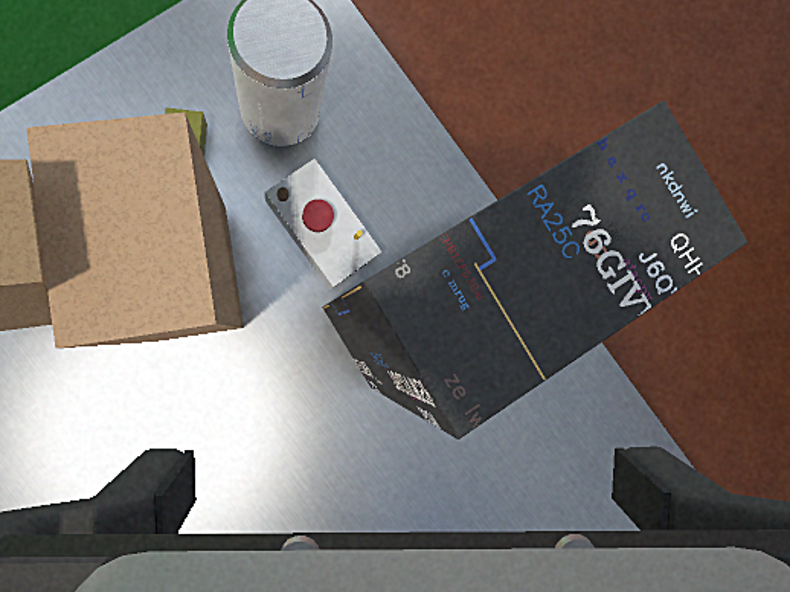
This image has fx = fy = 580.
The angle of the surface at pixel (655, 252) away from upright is 90°.
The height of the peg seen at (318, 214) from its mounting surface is 1.1 cm.
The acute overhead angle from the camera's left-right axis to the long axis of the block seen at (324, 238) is 53°.
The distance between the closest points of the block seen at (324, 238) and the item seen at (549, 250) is 0.8 cm.
